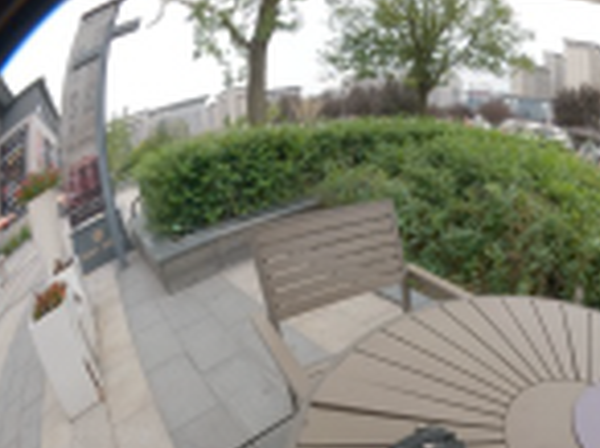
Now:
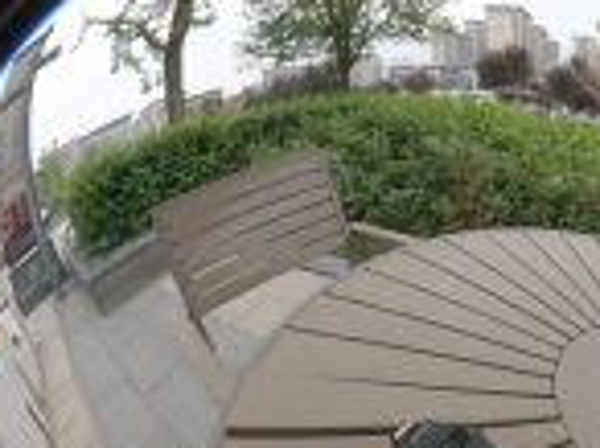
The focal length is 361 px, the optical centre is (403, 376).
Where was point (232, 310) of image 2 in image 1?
[293, 313]
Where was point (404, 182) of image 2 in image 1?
[464, 222]
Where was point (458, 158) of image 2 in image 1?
[514, 207]
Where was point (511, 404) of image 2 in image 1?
[477, 417]
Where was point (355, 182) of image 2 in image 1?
[420, 215]
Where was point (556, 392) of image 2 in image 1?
[506, 416]
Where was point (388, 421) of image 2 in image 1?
[405, 414]
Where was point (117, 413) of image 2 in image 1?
[174, 384]
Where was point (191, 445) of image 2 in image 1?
[241, 424]
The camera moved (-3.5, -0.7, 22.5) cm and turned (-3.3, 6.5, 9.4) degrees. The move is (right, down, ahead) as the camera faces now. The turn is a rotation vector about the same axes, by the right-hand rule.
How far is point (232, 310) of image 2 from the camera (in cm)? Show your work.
In image 1: (293, 313)
Lens distortion: too large to triangulate
Estimated depth ≈ 186.1 cm
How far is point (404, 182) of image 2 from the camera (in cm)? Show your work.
In image 1: (464, 222)
Lens distortion: too large to triangulate
Estimated depth ≈ 199.0 cm
